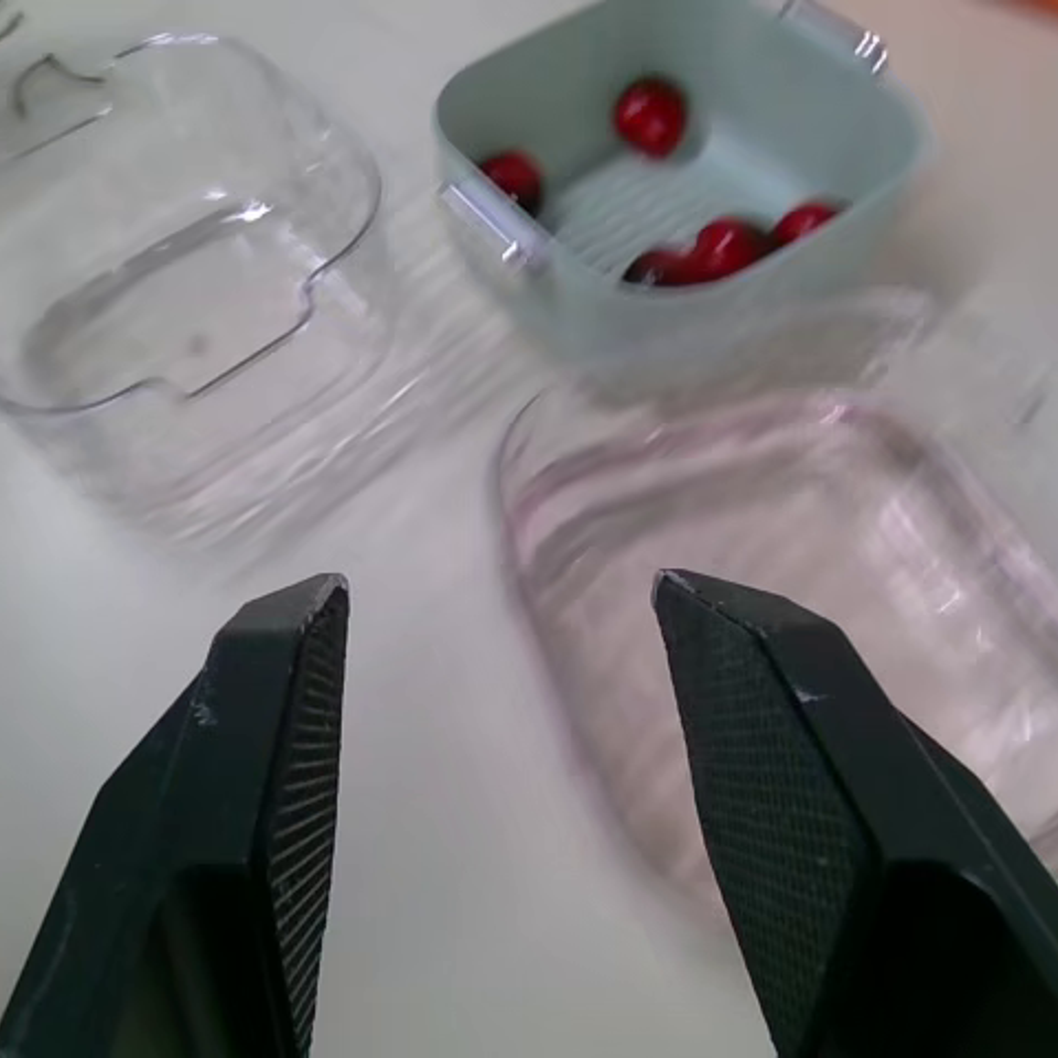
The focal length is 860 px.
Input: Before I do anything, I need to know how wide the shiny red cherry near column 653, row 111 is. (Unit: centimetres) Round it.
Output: 3 centimetres
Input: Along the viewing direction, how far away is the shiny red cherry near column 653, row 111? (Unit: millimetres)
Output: 369 millimetres
